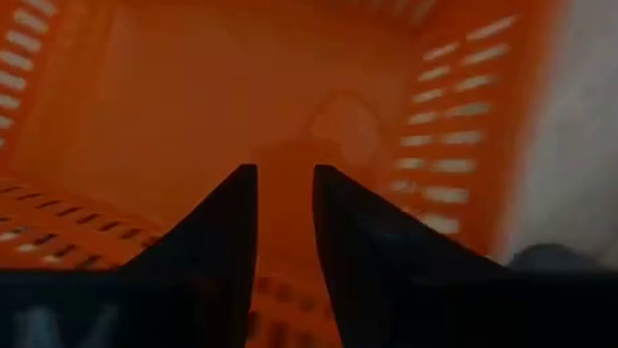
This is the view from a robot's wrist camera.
side offset from the fingertips to the orange basket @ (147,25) - 7.2 cm left
the orange basket forward offset from fingertips along the tool axis - 16.5 cm
up/down move to align with the orange basket (tool frame) - 1.6 cm up
